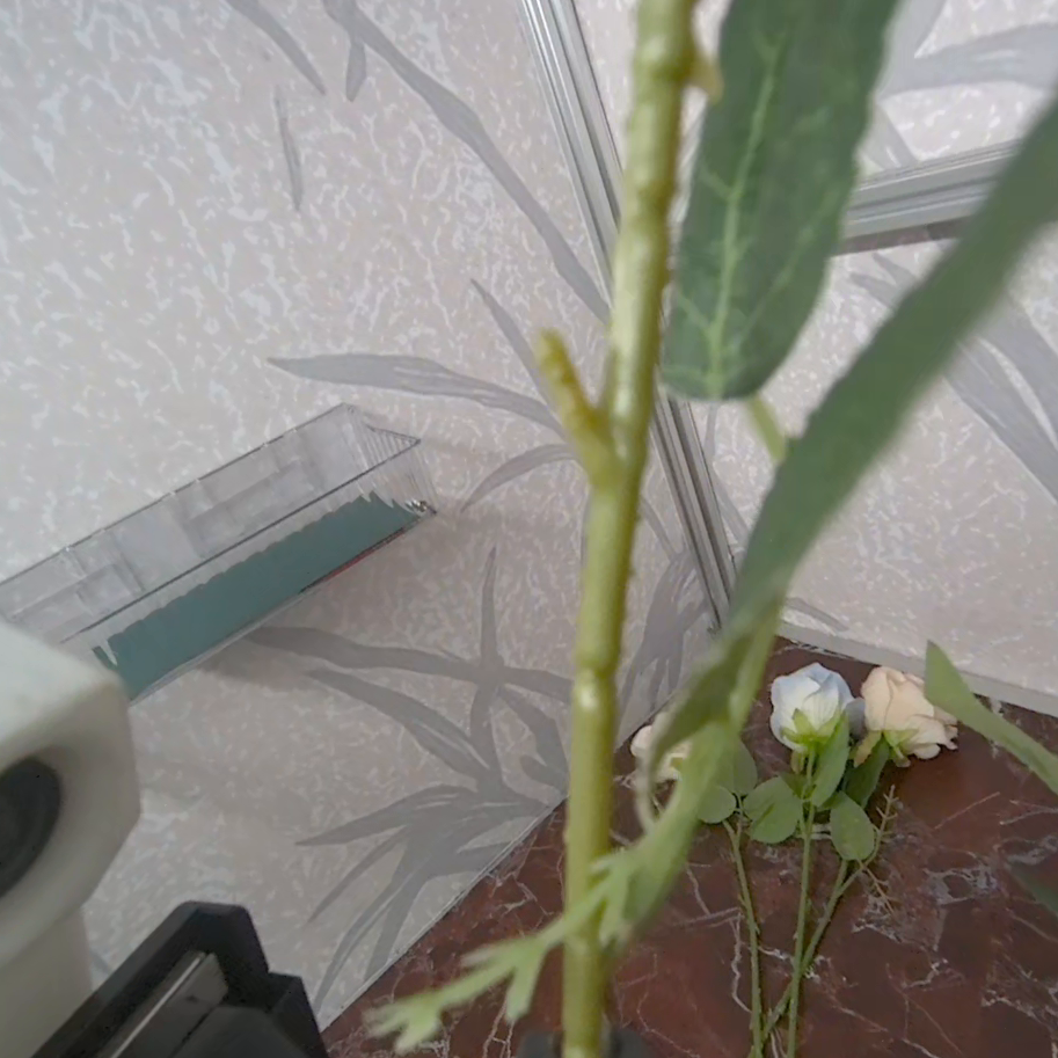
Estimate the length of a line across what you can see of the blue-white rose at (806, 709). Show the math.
Real span ≈ 7.1 cm
Edges: (771, 727), (849, 689)
Span in pixels = √((849 - 771)² + (727 - 689)²) = 87 px
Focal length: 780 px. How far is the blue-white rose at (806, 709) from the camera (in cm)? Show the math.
Distance from the camera = focal length · real span / span in pixels = 780 · 7.1 / 87 = 63.7 cm
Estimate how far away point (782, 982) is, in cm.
54.1
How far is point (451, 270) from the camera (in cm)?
66.8
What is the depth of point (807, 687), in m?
0.65
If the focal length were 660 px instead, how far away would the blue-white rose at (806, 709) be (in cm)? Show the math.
Distance from the camera = focal length · real span / span in pixels = 660 · 7.1 / 87 = 53.9 cm
